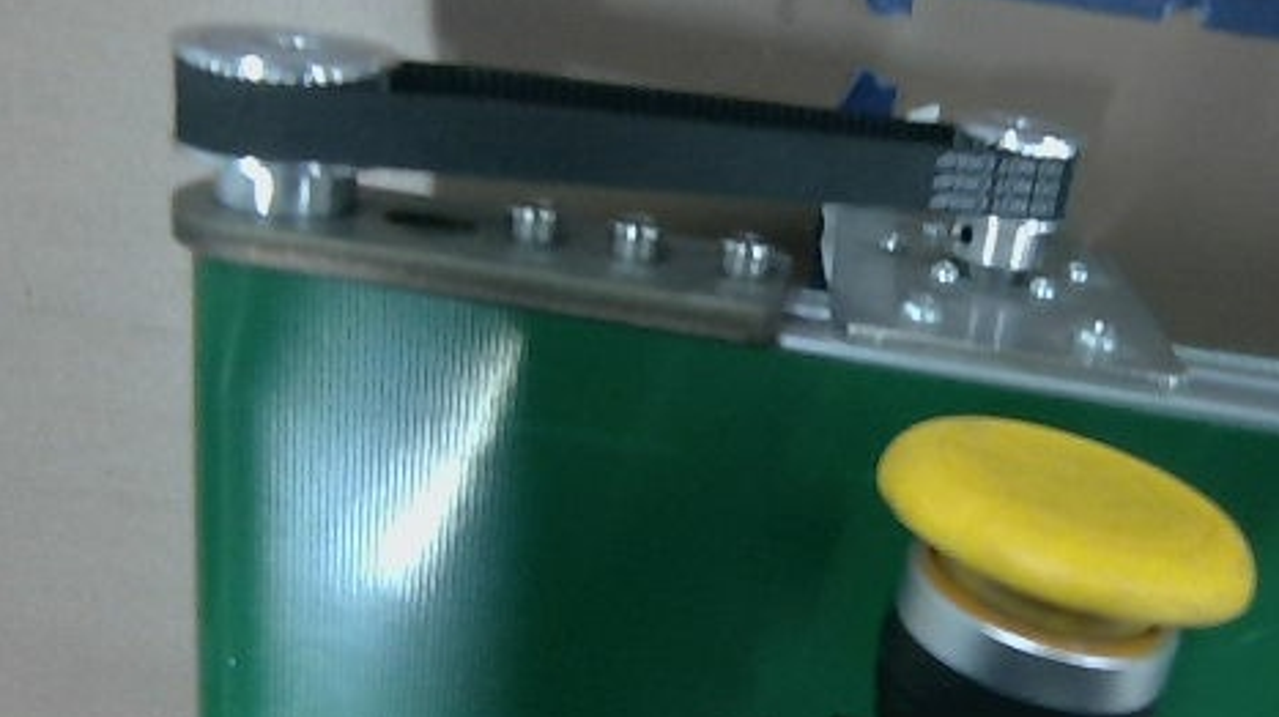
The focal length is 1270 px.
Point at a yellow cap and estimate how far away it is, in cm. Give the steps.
Position in the image: (1072, 524)
Endpoints: (879, 464), (1253, 579)
Size in pixels = √((1253 - 879)² + (579 - 464)²) = 391 px
Physical size ≈ 4.3 cm
Depth = focal length × physical size / size in pixels = 1270 × 4.3 / 391 = 14.0 cm
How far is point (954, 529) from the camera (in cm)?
13.6
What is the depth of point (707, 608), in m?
0.178
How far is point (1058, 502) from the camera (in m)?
0.140
